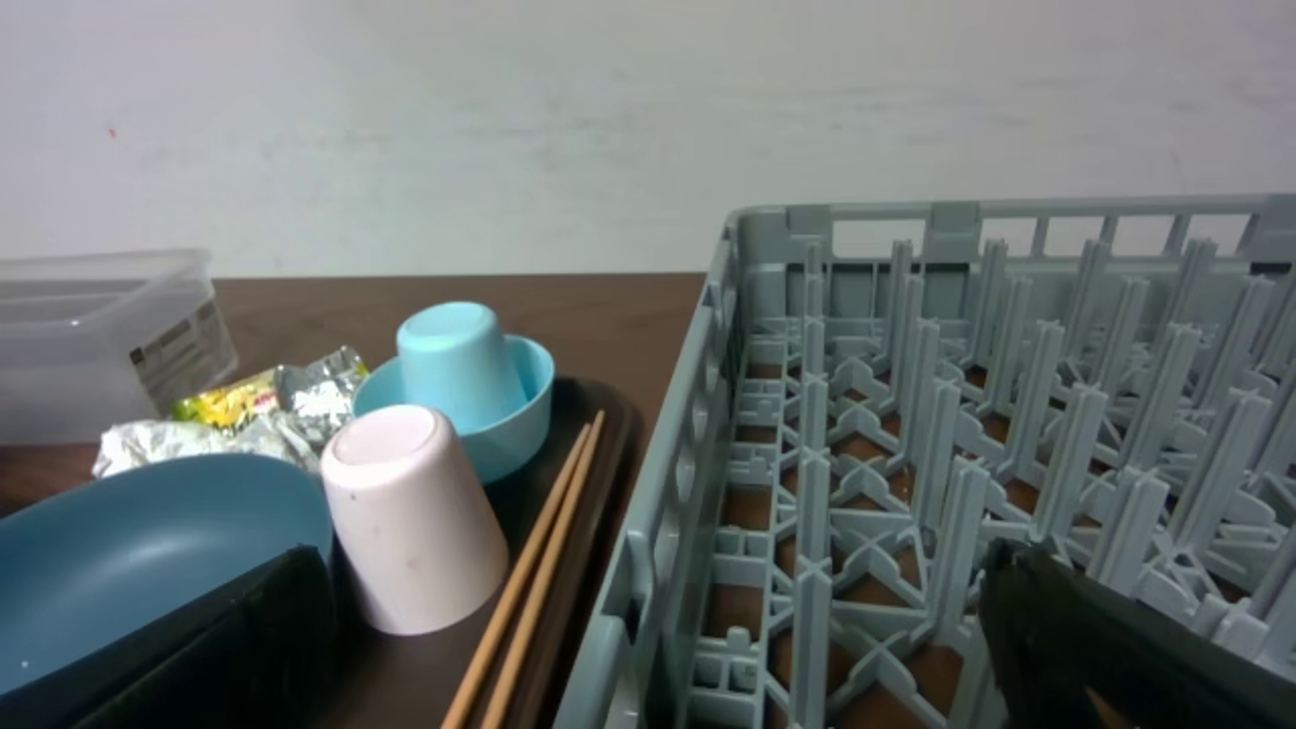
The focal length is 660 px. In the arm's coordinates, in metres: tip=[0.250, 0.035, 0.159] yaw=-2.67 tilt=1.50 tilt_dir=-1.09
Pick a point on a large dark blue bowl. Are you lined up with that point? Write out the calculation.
Large dark blue bowl: pixel (118, 549)
Where the gripper would land if lowered straight down: below the image
Offset right in the image ≈ -0.288 m
Offset up in the image ≈ 0.177 m
Image right, in the arm's axes = (cos(yaw), sin(yaw)) = (cos(-2.67), sin(-2.67)) = (-0.891, -0.454)
Image up, in the arm's axes = (-sin(yaw), cos(yaw)) = (0.454, -0.891)
Move = offset right · image right + offset up · image up = -0.288 · (-0.891, -0.454) + 0.177 · (0.454, -0.891) = (0.337, -0.027) m
New position = tip + move = (0.250, 0.035) + (0.337, -0.027) = (0.587, 0.008) m
Distance to move = √(0.337² + (-0.027)²) = 0.338 m
Lined up (within 0.02 m)? 0.338 ≥ 0.02, so no
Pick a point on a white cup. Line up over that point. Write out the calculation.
White cup: pixel (416, 525)
Where the gripper would land if lowered straight down: below the image
Offset right in the image ≈ -0.108 m
Offset up in the image ≈ 0.137 m
Image right, in the arm's axes = (cos(yaw), sin(yaw)) = (cos(-2.67), sin(-2.67)) = (-0.891, -0.454)
Image up, in the arm's axes = (-sin(yaw), cos(yaw)) = (0.454, -0.891)
Move = offset right · image right + offset up · image up = -0.108 · (-0.891, -0.454) + 0.137 · (0.454, -0.891) = (0.158, -0.073) m
New position = tip + move = (0.250, 0.035) + (0.158, -0.073) = (0.408, -0.038) m
Distance to move = √(0.158² + (-0.073)²) = 0.174 m
Lined up before moving (within 0.02 m)? 0.174 ≥ 0.02, so no
